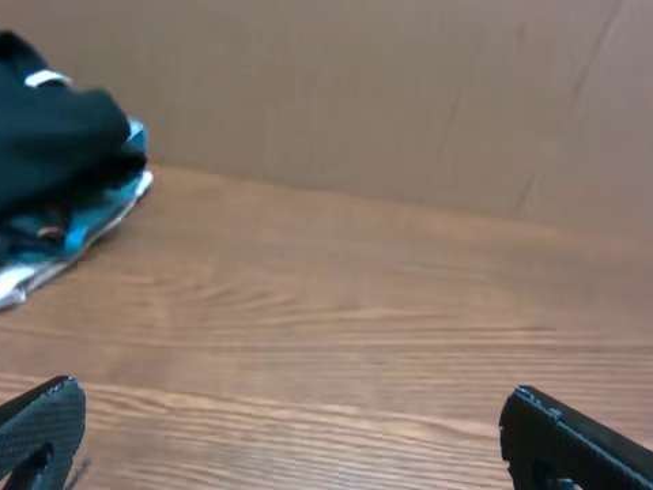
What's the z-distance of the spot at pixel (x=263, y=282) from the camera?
Approximately 41.1 centimeters.
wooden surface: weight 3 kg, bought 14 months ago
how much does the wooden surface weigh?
3 kg
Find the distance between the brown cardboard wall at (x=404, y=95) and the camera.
Approximately 56.6 centimeters.
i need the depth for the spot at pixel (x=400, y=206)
Approximately 62.9 centimeters.
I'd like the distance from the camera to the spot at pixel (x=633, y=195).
Approximately 66.4 centimeters.
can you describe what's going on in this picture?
a gripper with two dark fingers is over a wood-grain surface, with a plain brownish panel behind it. at the left edge there's a bunched-up dark item with some blue and whitish material under it. most of the surface is empty.
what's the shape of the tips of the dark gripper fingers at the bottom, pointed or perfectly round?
pointed, wedge-like
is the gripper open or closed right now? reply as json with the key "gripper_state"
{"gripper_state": "open"}
